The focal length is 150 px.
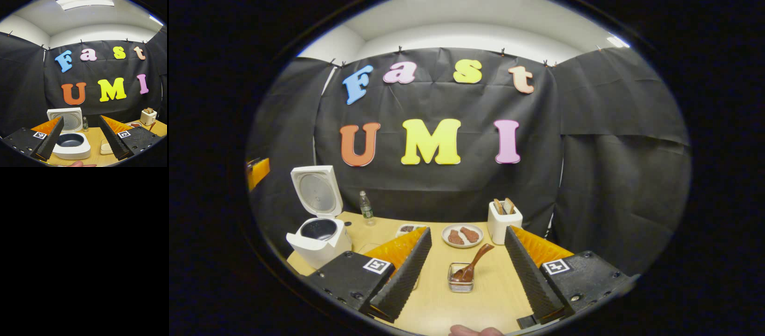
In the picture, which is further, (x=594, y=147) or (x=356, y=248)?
(x=594, y=147)

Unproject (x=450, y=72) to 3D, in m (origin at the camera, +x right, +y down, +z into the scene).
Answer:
(-0.129, -0.773, 0.819)

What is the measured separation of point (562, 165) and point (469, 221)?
81.4 centimetres

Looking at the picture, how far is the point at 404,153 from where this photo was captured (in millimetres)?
833

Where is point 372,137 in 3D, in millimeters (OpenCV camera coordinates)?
(-605, -236, 774)

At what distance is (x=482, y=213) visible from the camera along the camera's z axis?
36.97 inches

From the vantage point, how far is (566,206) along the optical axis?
89.7 cm

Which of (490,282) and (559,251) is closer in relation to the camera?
(559,251)

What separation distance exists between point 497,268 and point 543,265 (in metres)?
0.510

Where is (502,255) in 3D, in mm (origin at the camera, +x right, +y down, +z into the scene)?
(137, 393, 513)

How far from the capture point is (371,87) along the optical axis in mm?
728

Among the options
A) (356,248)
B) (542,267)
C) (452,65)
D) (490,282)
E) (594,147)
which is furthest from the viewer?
(452,65)

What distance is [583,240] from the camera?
67.2cm

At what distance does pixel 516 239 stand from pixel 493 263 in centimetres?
48.8

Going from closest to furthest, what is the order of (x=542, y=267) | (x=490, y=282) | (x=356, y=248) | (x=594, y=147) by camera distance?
(x=542, y=267) < (x=490, y=282) < (x=356, y=248) < (x=594, y=147)

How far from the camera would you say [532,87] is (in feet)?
2.937

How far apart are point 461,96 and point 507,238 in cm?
95.7

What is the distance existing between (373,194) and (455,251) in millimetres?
642

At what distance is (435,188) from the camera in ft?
2.890

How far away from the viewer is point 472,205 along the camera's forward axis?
92.4 centimetres

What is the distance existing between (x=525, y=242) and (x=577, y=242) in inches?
41.33

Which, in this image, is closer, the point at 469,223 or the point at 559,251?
the point at 559,251

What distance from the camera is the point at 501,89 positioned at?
0.873 meters
